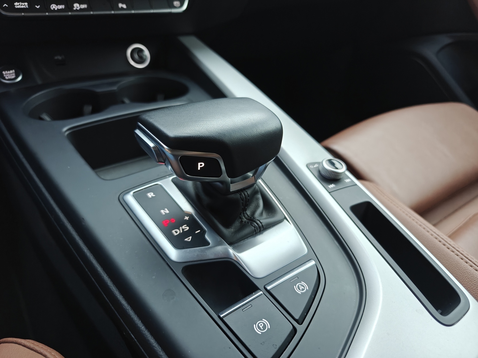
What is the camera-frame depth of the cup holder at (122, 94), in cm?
39.3
